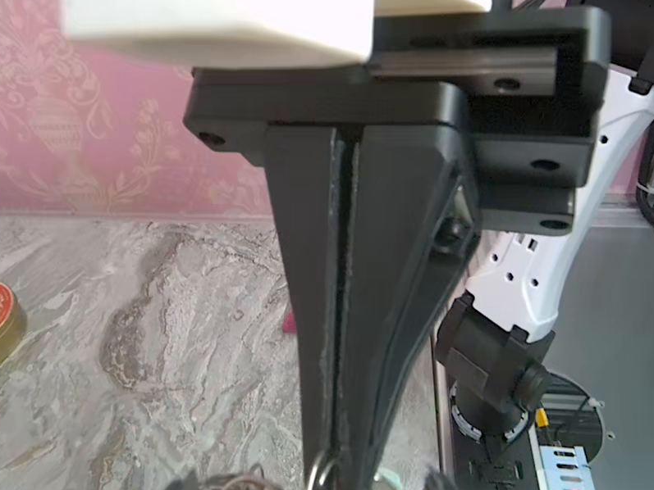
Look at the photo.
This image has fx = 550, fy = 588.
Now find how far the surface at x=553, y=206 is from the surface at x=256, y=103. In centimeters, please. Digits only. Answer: 8.4
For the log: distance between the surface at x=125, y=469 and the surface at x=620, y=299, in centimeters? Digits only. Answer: 55.6
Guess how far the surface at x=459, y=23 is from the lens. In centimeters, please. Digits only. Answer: 12.0
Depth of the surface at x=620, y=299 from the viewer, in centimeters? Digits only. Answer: 64.9
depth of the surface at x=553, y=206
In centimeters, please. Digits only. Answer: 15.1
